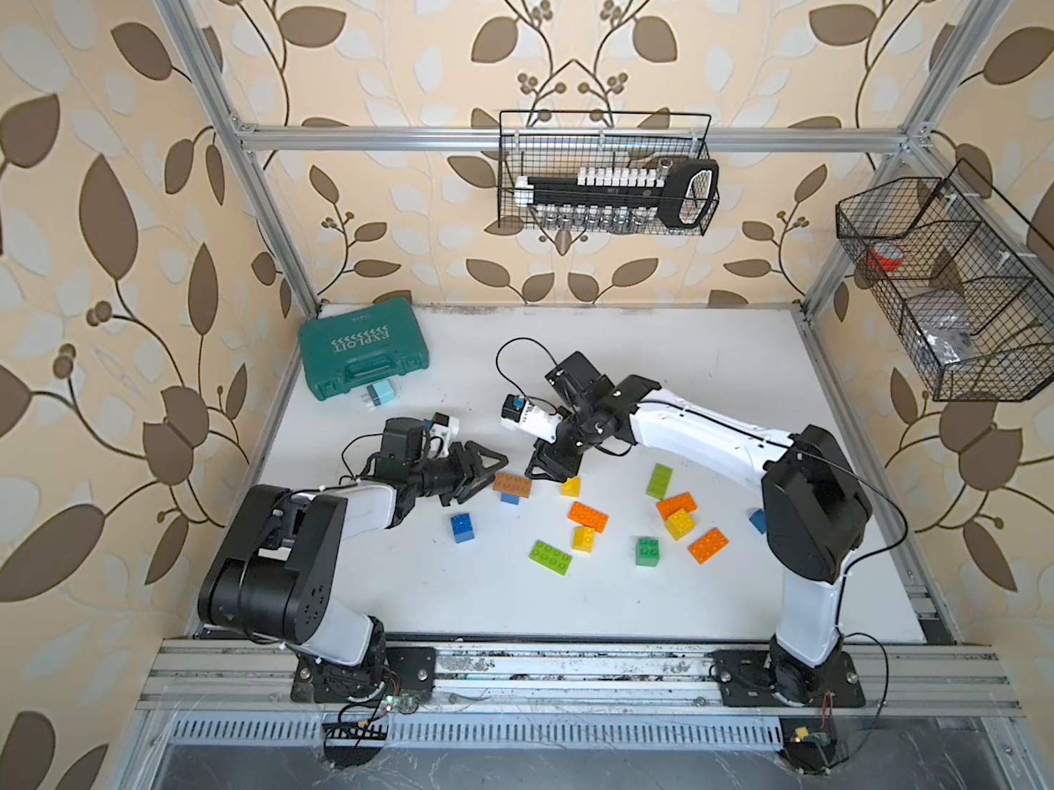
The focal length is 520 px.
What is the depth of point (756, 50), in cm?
83.8
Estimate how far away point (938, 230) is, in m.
0.845
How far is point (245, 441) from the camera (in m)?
1.001
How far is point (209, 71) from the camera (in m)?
0.843
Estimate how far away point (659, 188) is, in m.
0.843
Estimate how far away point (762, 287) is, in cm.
121.6
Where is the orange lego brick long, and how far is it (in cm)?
(581, 512), 90.6 cm
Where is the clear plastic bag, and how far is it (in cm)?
(943, 317), 73.7 cm
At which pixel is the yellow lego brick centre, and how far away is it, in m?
(582, 541), 0.868 m
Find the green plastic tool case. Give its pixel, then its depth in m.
(349, 351), 1.087 m
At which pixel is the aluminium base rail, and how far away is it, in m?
(175, 676), 0.766 m
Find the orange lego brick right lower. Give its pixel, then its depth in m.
(712, 543), 0.874 m
